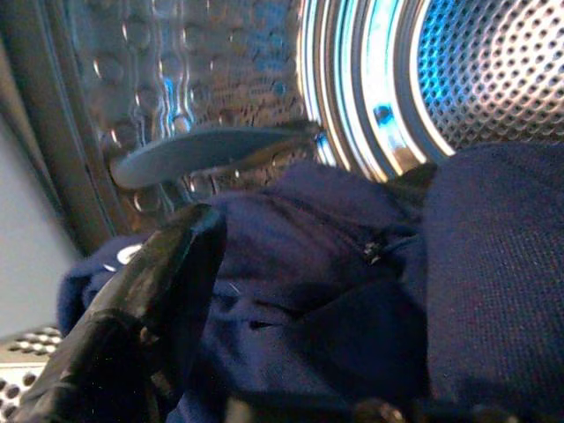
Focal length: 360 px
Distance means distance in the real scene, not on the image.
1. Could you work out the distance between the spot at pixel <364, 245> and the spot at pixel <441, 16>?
About 0.415 metres apart.
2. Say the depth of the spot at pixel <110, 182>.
About 0.280 metres.
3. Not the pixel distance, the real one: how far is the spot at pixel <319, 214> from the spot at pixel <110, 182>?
Looks like 0.200 metres.
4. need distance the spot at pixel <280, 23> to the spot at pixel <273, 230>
Just about 0.414 metres.
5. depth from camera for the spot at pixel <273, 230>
It's 0.136 metres away.
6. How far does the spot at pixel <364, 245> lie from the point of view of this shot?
0.140 metres from the camera.
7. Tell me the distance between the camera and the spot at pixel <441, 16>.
I'd say 0.431 metres.
